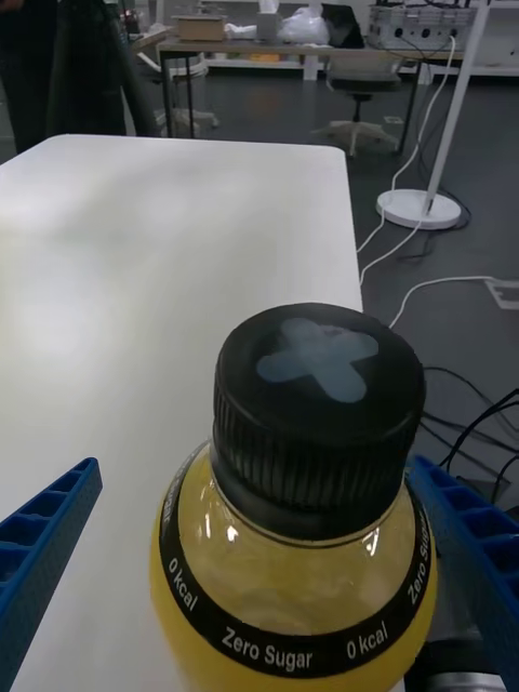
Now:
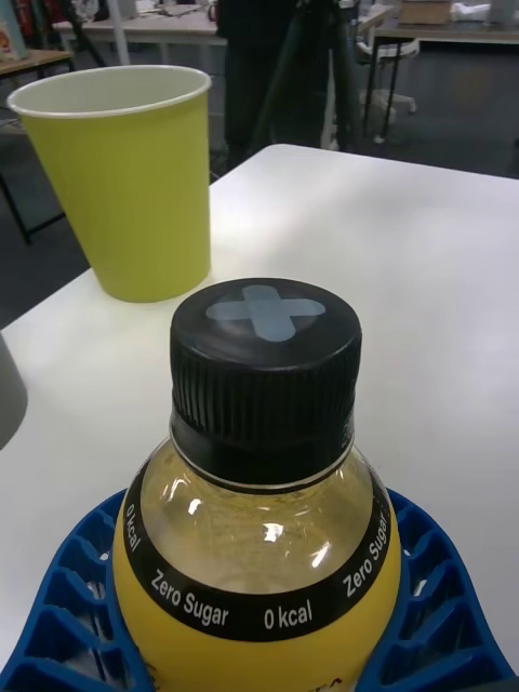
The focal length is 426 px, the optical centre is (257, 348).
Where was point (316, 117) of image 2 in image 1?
[111, 121]
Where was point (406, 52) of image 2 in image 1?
[195, 71]
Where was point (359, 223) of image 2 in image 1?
[155, 192]
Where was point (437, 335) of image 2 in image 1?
[243, 272]
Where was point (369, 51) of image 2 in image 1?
[158, 68]
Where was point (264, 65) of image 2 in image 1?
[42, 70]
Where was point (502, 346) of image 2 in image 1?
[303, 270]
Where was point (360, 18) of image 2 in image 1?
[141, 33]
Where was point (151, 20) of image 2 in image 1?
out of view
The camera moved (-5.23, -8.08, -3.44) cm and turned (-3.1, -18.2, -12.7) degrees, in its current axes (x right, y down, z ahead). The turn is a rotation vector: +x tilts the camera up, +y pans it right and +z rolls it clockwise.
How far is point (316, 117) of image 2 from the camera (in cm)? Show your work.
In image 1: (111, 121)
Lens distortion: small
With the camera's turn undone = (111, 121) rotated by (3.1, 18.2, 12.7) degrees = (303, 88)
Shift in y = 88 − 117 = -29 px
Pixels from centre = 88 − 348 = -260 px
Depth = (focal length × move down − pixels from centre × move ahead) / shift = (426 × (-8.08) − (-260) × (-3.44)) / (-29) = (-3442.08 − 894.4) / (-29) = -4336.48 / (-29) = 149.5 cm
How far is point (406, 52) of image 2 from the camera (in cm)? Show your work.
In image 1: (195, 71)
Lens distortion: small
With the camera's turn undone = (195, 71) rotated by (3.1, 18.2, 12.7) degrees = (401, 37)
Shift in y = 37 − 52 = -15 px
Pixels from centre = 37 − 348 = -311 px
Depth = (focal length × move down − pixels from centre × move ahead) / shift = (426 × (-8.08) − (-311) × (-3.44)) / (-15) = (-3442.08 − 1069.84) / (-15) = -4511.92 / (-15) = 300.8 cm
